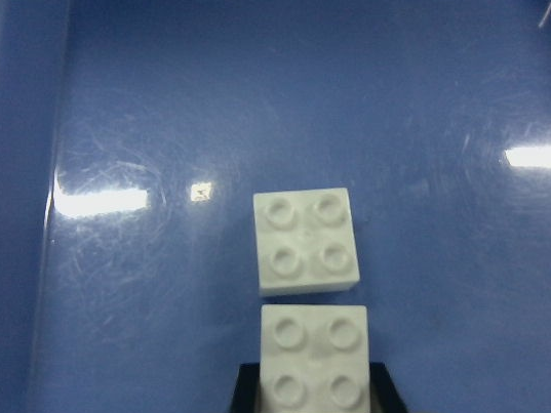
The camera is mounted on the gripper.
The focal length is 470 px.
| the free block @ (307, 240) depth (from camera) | 0.15 metres |
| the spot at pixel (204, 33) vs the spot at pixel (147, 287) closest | the spot at pixel (147, 287) |
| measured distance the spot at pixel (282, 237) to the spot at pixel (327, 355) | 0.04 metres |
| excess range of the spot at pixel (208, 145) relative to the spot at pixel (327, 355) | 0.04 metres |
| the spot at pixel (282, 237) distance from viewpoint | 0.15 metres |
